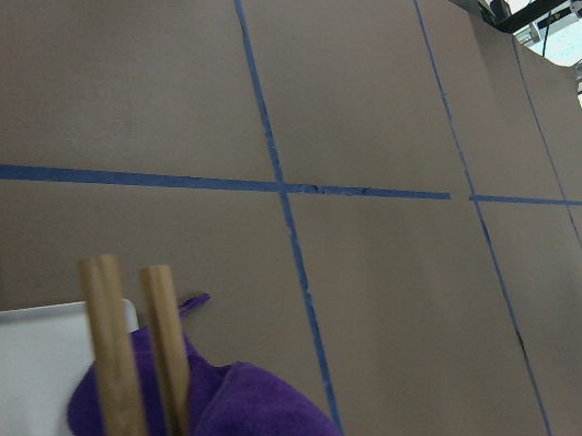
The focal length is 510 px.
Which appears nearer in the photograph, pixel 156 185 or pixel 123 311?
pixel 123 311

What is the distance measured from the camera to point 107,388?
210mm

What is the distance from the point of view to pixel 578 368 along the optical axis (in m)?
0.835

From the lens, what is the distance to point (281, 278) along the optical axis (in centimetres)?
46.1

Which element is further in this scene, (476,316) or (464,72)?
(464,72)

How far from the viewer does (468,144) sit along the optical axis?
82.4 cm

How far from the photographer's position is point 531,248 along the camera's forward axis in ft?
2.830

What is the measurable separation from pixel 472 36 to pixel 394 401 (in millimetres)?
780

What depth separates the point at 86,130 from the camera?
38.0cm

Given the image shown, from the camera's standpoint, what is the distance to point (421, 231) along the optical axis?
64.4cm

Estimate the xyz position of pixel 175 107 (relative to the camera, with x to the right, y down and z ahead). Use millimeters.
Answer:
(-99, -95, 443)

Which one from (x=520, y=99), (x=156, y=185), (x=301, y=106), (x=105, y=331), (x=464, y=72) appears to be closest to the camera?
(x=105, y=331)

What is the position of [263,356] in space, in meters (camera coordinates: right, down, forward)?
(-0.022, 0.114, 0.421)

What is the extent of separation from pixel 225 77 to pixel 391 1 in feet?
1.402

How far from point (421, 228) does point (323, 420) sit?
0.447m

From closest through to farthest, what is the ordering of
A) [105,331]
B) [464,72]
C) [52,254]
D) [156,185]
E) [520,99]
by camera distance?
[105,331]
[52,254]
[156,185]
[464,72]
[520,99]

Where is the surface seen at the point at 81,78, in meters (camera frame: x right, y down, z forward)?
(-0.158, -0.106, 0.391)

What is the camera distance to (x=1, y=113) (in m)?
0.344

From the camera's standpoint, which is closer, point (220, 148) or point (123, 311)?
point (123, 311)

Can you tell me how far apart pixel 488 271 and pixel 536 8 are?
0.789 meters

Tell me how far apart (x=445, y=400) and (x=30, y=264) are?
0.449 metres

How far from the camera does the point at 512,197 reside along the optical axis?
2.876 ft

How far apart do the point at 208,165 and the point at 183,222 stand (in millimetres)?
62
